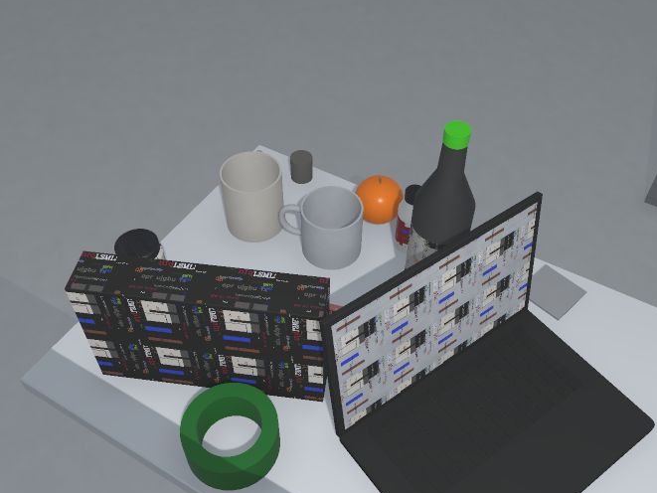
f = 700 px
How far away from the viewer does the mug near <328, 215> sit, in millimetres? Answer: Somewhere near 1065 mm.
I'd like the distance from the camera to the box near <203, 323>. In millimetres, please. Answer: 787 mm from the camera.
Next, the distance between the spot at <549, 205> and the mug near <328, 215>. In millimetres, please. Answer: Around 1410 mm, point to point.
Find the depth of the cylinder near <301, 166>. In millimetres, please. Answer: About 1121 mm from the camera.
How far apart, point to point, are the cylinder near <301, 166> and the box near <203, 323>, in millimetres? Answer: Close to 409 mm.
